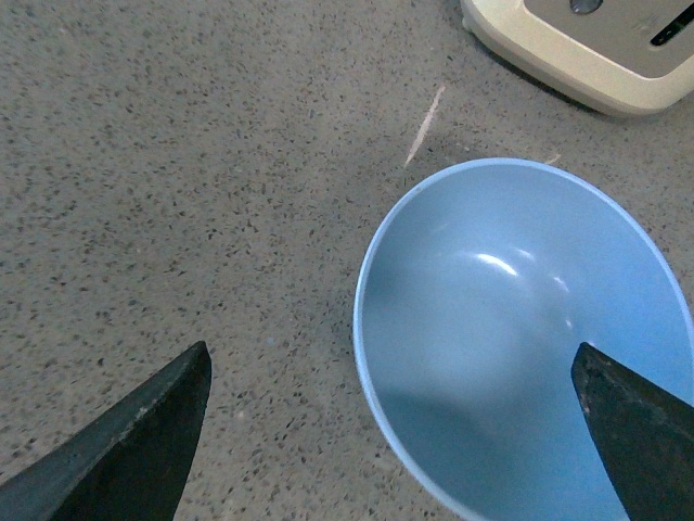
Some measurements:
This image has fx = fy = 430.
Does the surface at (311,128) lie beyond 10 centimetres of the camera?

Yes.

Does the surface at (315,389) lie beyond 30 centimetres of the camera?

No.

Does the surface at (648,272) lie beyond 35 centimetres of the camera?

No.

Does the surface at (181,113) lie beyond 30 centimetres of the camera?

No.

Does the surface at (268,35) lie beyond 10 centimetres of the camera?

Yes.

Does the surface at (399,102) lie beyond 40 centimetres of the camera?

No.

